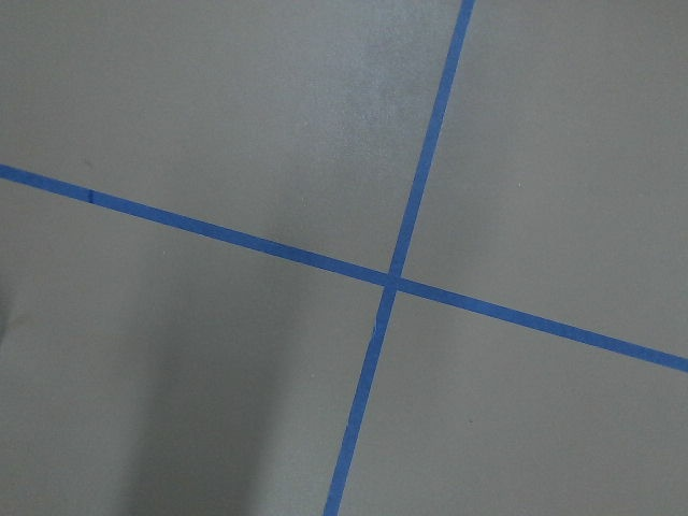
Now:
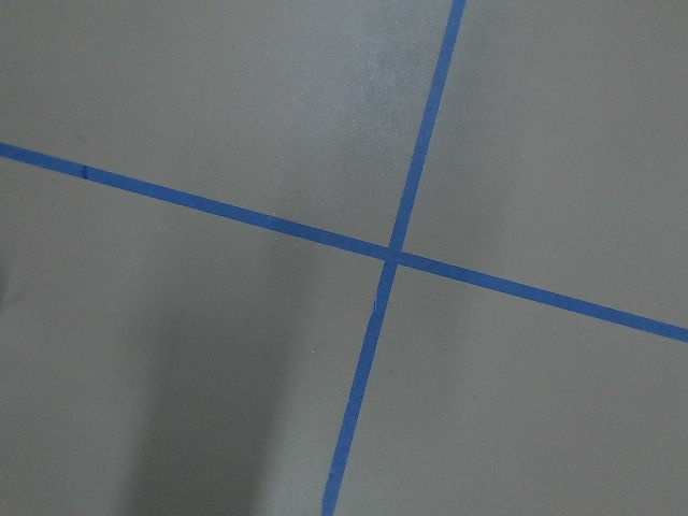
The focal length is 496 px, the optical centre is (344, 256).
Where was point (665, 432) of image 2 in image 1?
[653, 456]
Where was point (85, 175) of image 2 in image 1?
[91, 200]
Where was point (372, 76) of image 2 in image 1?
[373, 106]
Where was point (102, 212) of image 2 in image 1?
[107, 236]
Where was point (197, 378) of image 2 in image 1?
[199, 401]
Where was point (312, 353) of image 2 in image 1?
[312, 376]
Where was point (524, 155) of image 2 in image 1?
[519, 185]
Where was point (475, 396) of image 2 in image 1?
[471, 419]
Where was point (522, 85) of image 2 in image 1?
[519, 117]
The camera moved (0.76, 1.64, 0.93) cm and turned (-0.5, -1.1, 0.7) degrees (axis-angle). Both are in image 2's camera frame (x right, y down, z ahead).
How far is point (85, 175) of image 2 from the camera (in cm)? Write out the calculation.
Match in image 1: (91, 200)
Lens distortion: small
Corrected for the turn = (91, 200) rotated by (0.5, 1.1, -0.7) degrees = (102, 199)
Disparity in y = 199 - 175 = 24 px
Pixels from centre = 199 - 256 = -57 px
Depth = (focal length * move down - pixels from centre * move ahead) / disparity = (496 * 1.64 - (-57) * 0.93) / 24 = (813.44 - (-53.01)) / 24 = 866.45 / 24 = 36.1 cm
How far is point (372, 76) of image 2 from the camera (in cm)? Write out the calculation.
Match in image 1: (373, 106)
Lens distortion: small
Corrected for the turn = (373, 106) rotated by (0.5, 1.1, -0.7) degrees = (381, 101)
Disparity in y = 101 - 76 = 25 px
Pixels from centre = 101 - 256 = -155 px
Depth = (focal length * move down - pixels from centre * move ahead) / disparity = (496 * 1.64 - (-155) * 0.93) / 25 = (813.44 - (-144.15)) / 25 = 957.59 / 25 = 38.3 cm
